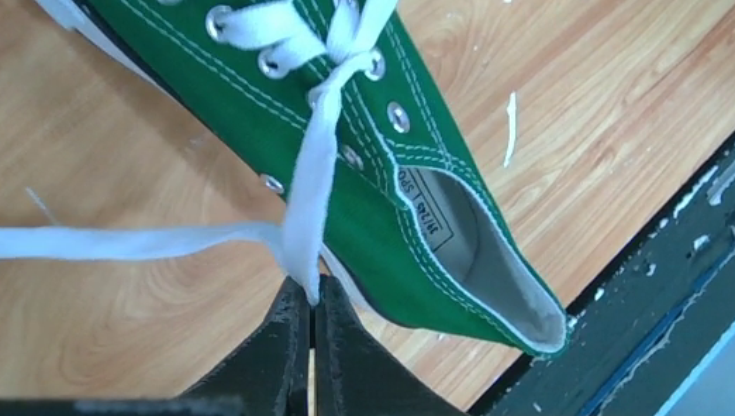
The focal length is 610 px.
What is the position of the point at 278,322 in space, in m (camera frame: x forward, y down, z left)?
(0.109, 0.021, 0.016)

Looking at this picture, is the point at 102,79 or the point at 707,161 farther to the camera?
the point at 707,161

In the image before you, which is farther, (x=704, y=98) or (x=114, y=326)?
(x=704, y=98)

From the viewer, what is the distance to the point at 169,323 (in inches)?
8.73

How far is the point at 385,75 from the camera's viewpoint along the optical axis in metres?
0.173

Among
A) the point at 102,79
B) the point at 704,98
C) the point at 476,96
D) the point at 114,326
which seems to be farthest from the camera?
the point at 704,98

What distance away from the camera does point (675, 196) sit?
0.363 meters

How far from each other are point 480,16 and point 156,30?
0.489 ft

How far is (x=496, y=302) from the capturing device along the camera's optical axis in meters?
0.213

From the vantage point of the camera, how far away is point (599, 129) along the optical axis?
1.029 feet

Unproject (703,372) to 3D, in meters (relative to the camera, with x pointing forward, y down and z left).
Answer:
(0.422, 0.110, -0.223)

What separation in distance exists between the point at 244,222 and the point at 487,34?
130 mm

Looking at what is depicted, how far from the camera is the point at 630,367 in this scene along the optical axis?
0.377 metres

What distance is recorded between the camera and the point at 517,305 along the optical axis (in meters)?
0.214

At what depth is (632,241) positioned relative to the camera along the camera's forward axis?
1.161ft

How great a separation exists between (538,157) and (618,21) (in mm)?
76

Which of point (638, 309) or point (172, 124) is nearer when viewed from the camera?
point (172, 124)

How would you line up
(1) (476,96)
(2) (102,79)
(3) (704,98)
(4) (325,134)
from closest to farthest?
1. (4) (325,134)
2. (2) (102,79)
3. (1) (476,96)
4. (3) (704,98)

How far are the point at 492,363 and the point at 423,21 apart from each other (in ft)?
0.574

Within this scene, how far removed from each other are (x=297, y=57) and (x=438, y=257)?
8.5 cm

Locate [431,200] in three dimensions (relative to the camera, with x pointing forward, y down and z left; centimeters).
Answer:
(19.6, -0.2, -2.0)

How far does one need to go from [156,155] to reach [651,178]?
10.51 inches

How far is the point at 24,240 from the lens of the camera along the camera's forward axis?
188 millimetres
